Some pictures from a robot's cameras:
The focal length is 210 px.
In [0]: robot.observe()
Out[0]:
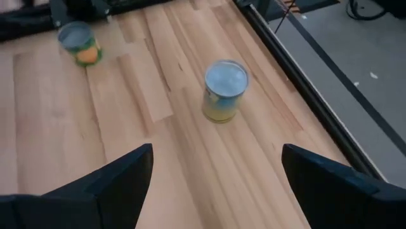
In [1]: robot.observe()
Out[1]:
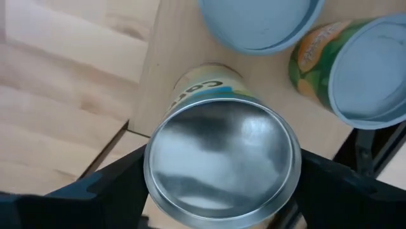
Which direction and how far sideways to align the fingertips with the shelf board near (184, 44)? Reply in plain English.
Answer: From here, 2.5 cm to the left.
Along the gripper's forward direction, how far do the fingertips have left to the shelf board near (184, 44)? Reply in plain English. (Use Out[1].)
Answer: The shelf board near (184, 44): 7.9 cm.
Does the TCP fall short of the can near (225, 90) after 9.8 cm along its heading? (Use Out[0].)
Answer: Yep.
